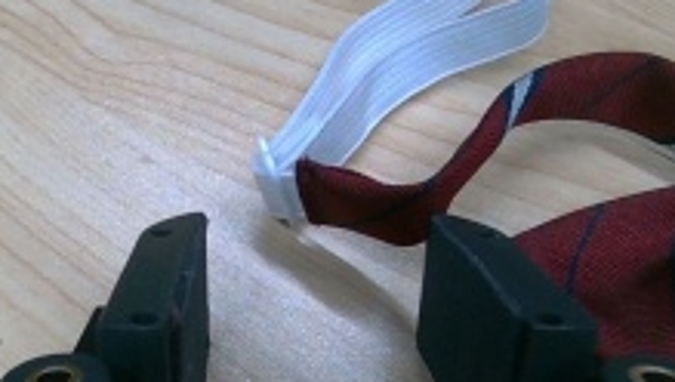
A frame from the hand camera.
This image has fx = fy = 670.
(1) Find the distance between the strap at pixel (426, 26) and point (297, 53). Report lengths in m. Leave out the unit.
Solution: 0.028
(2) Estimate the distance between the camera and point (297, 53). Report lengths in m. Leave out the unit.
Solution: 0.146
(3) Point (189, 32) from point (35, 75), distance, in m? Leave out the unit.
Solution: 0.034
